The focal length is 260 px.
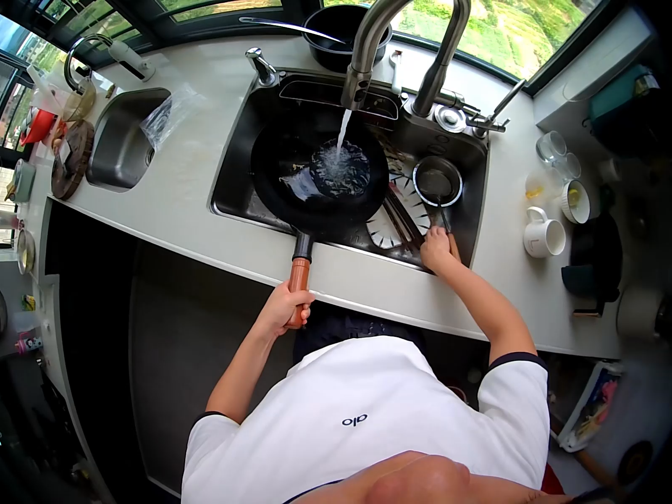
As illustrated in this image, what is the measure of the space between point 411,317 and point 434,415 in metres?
0.34

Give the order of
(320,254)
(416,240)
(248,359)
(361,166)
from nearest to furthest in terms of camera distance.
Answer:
1. (248,359)
2. (320,254)
3. (361,166)
4. (416,240)

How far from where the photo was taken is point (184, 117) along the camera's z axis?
0.52 meters

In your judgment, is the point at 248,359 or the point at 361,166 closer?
the point at 248,359

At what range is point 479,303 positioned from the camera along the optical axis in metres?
0.39

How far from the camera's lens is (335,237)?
2.308ft

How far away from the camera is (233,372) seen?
0.38 m

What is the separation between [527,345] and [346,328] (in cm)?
33.8

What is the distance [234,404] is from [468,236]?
64.2cm

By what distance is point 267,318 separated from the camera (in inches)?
15.68

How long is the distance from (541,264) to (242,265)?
727mm

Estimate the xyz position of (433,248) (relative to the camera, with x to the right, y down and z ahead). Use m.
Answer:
(0.208, -0.008, 0.528)

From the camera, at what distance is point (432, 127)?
55.3 centimetres

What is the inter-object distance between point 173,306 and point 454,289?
188.6 centimetres

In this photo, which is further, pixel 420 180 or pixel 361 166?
pixel 420 180

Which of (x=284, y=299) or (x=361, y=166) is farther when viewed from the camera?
(x=361, y=166)

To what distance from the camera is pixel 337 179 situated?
24.82 inches

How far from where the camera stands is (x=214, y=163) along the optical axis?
54.2cm

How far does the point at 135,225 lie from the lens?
1.758ft

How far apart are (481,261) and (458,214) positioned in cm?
20.8

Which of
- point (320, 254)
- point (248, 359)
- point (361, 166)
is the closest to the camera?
point (248, 359)

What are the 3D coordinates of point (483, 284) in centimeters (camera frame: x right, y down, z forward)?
(26.2, 5.7, 40.2)

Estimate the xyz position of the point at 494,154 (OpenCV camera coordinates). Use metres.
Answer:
(0.381, -0.229, 0.501)
